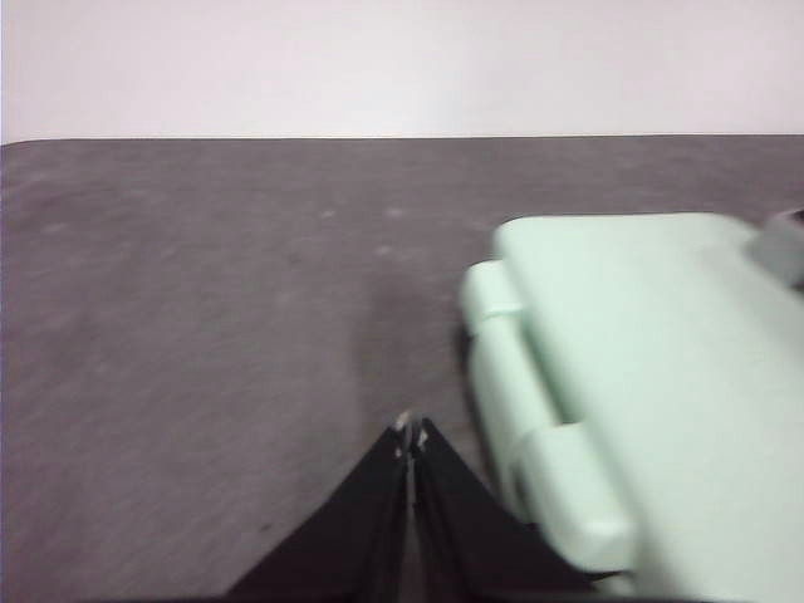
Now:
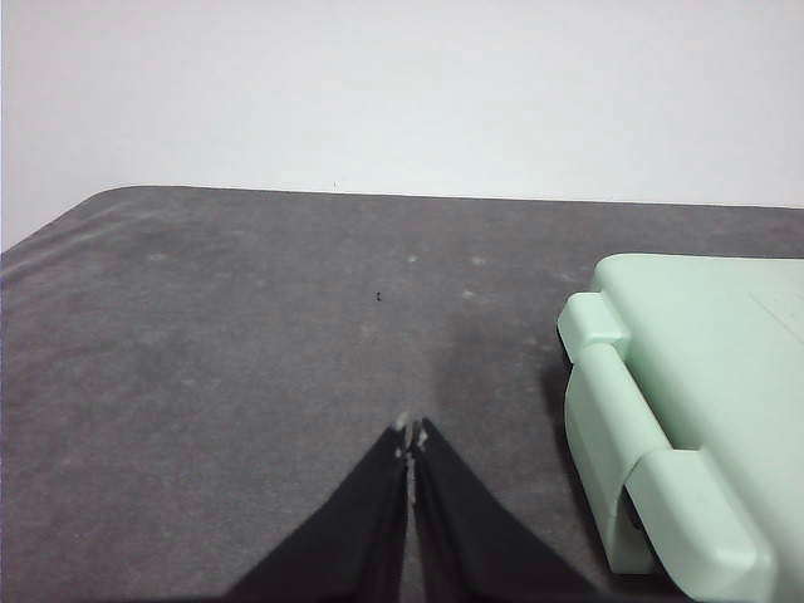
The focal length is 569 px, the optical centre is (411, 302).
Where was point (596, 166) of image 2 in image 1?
[509, 102]
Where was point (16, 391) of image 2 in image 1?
out of view
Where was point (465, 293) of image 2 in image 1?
[382, 249]
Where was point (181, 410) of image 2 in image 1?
[97, 400]
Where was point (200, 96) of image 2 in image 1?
[81, 37]
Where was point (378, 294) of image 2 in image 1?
[294, 256]
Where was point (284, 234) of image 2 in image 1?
[191, 191]
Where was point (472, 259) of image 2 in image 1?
[388, 210]
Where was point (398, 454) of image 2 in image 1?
on the gripper
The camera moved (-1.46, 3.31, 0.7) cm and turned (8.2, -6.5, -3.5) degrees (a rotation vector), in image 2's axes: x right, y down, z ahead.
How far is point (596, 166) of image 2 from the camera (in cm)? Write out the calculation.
Same point in image 1: (509, 102)
Lens distortion: small
Without the rotation = (509, 102) rotated by (-8.2, 6.5, 3.5) degrees = (582, 194)
Disparity in y = 194 - 166 = 28 px
Pixels from centre = 194 - 302 = -108 px
Depth = (focal length * move down - pixels from centre * move ahead) / disparity = (569 * 3.31 - (-108) * 0.7) / 28 = (1883.39 - (-75.6)) / 28 = 1958.99 / 28 = 70.0 cm
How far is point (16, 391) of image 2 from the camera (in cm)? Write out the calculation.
Same point in image 1: out of view, so can't triangulate
Estimated depth: about 35.0 cm
